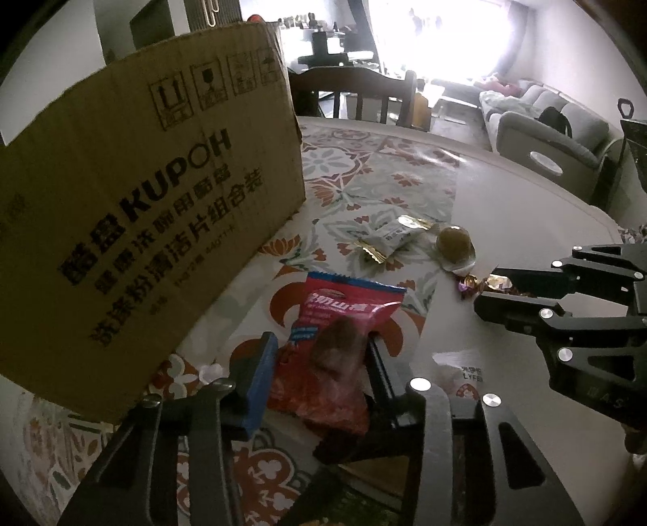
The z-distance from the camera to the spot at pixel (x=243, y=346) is 13.6 centimetres.
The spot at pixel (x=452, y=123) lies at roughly 212.7 centimetres from the camera.
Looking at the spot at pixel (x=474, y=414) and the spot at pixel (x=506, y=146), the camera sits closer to the spot at pixel (x=474, y=414).
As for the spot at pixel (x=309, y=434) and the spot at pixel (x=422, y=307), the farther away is the spot at pixel (x=422, y=307).
